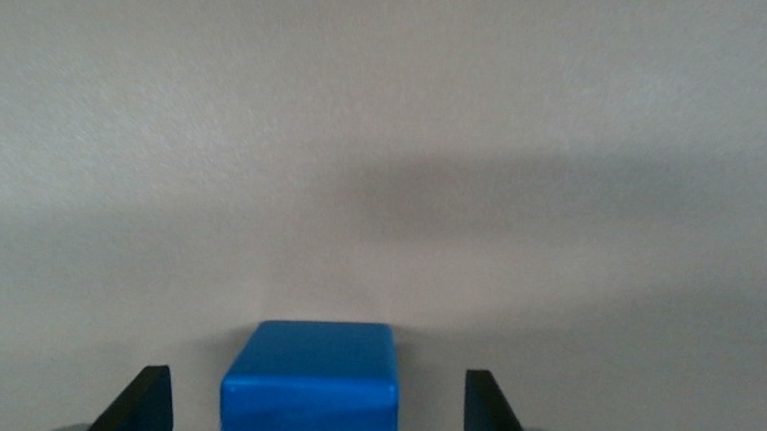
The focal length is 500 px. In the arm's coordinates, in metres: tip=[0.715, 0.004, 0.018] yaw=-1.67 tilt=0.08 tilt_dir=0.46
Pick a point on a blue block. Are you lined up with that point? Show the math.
Blue block: at (311, 388)
Where the gripper would land: (323, 382)
Error right in the picture ≈ 0.000 m
Error up in the picture ≈ 0.010 m
Picture right, in the arm's axes = (cos(yaw), sin(yaw)) = (cos(-1.67), sin(-1.67)) = (-0.099, -0.995)
Picture up, in the arm's axes = (-sin(yaw), cos(yaw)) = (0.995, -0.099)
Move = error right × picture right + error up × picture up = 0.000 × (-0.099, -0.995) + 0.010 × (0.995, -0.099) = (0.010, -0.001) m
New position = tip + move = (0.715, 0.004) + (0.010, -0.001) = (0.725, 0.003) m
Length of the move = √(0.010² + (-0.001)²) = 0.010 m
Lined up (within 0.02 m)? 0.010 < 0.02, so yes
